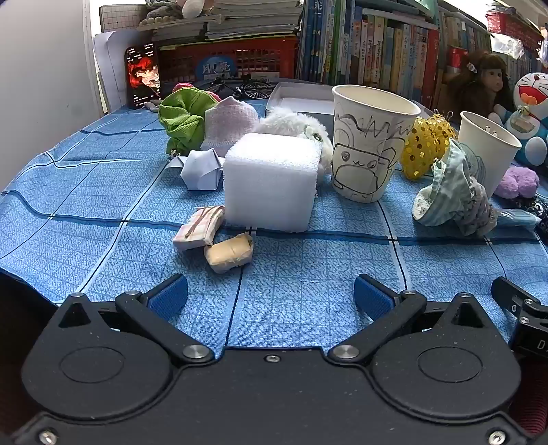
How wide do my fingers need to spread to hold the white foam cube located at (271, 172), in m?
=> 0.060
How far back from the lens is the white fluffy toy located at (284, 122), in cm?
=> 22.5
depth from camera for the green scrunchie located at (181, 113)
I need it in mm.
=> 242
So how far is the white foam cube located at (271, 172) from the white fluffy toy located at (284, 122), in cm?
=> 9.0
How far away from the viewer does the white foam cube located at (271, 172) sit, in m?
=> 0.158
